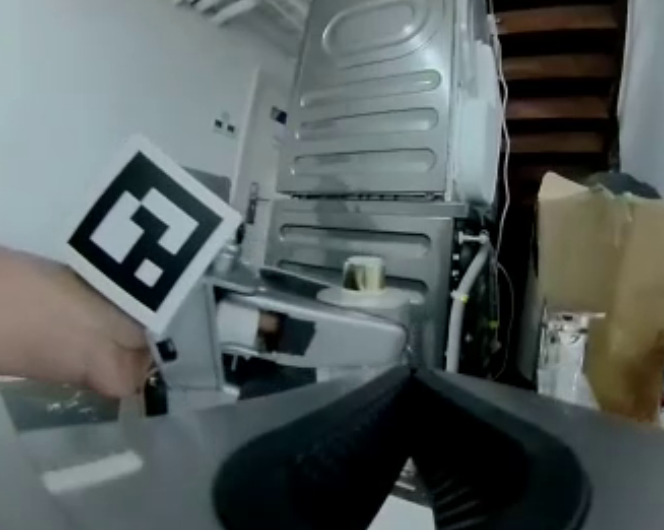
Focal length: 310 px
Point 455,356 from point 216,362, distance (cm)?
About 50.9cm
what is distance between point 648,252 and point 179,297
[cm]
About 34.0cm
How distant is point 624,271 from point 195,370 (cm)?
About 33.3cm
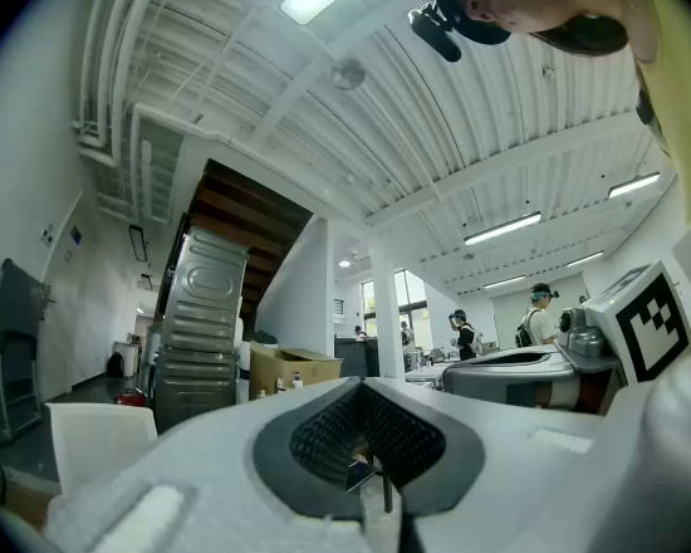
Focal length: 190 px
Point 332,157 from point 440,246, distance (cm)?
About 255.1cm
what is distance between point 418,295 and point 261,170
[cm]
About 472.2cm
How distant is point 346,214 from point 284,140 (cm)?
About 100.1cm
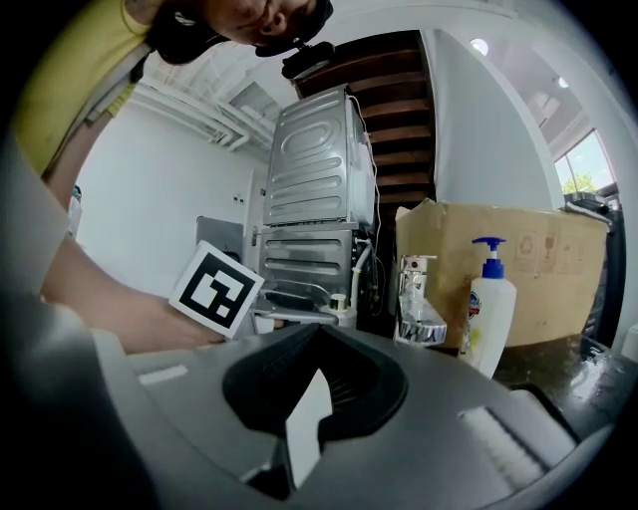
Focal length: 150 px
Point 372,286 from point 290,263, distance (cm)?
About 43.0cm
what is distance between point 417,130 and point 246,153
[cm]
About 240.3cm
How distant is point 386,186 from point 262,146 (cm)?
About 204.0cm
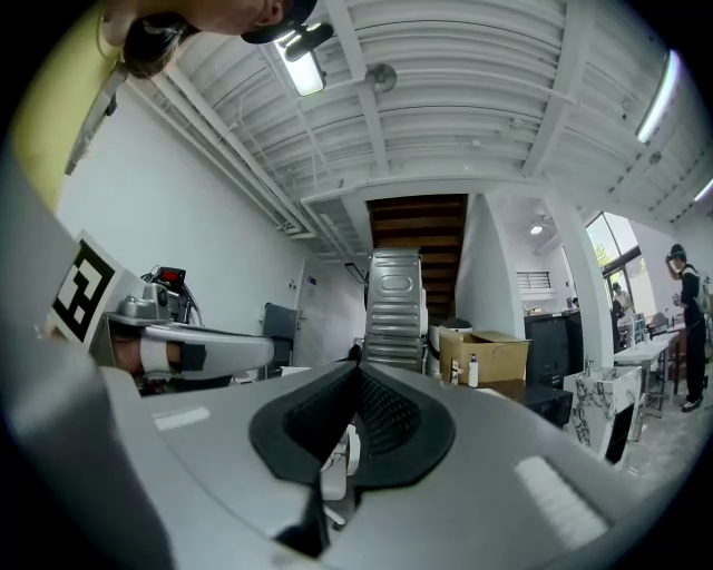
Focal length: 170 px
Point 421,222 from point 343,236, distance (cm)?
About 121.2cm
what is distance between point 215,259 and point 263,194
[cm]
About 91.3cm
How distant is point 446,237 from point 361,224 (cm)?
About 118.6cm
